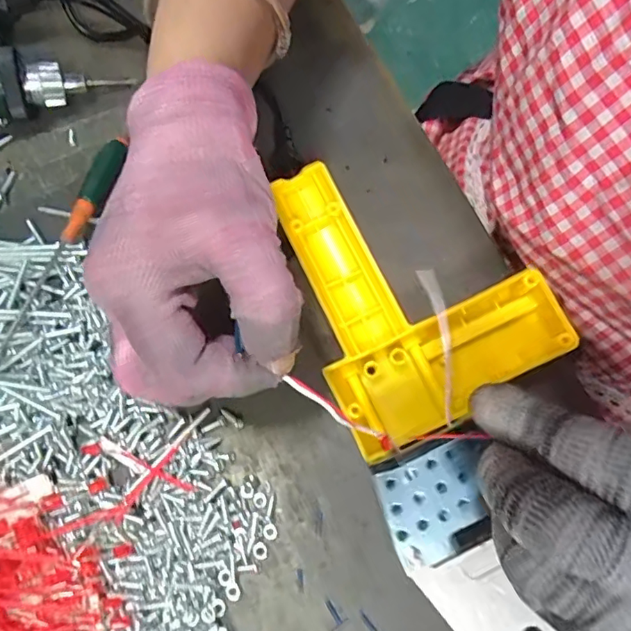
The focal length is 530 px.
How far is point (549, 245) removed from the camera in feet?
0.831

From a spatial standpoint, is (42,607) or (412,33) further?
(412,33)

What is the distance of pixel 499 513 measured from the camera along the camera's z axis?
0.169 meters

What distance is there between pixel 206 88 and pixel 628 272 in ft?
0.650

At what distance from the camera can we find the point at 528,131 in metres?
0.245

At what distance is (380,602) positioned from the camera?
0.243 metres

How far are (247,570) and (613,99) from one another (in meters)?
0.261

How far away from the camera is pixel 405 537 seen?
23.0 cm

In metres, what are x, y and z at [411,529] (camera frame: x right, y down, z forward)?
(0.042, 0.093, 0.230)

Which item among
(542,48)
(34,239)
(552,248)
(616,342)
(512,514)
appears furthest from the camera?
(34,239)

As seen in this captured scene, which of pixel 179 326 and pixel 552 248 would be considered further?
pixel 552 248

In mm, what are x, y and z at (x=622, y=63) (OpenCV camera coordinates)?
(119, -98, 205)

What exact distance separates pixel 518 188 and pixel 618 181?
4.7 centimetres

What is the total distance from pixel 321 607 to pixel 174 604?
2.65 inches

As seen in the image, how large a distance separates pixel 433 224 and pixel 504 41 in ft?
0.326

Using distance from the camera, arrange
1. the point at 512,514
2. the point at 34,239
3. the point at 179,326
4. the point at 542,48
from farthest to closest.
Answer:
the point at 34,239 → the point at 542,48 → the point at 179,326 → the point at 512,514

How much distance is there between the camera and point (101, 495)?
0.262 meters

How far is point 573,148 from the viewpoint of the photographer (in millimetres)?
227

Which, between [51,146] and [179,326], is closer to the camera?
[179,326]

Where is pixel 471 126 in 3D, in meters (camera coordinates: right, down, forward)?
(0.112, -0.136, 0.379)

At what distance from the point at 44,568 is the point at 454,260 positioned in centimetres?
25.5

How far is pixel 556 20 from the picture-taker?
0.218 meters

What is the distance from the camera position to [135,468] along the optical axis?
267 millimetres
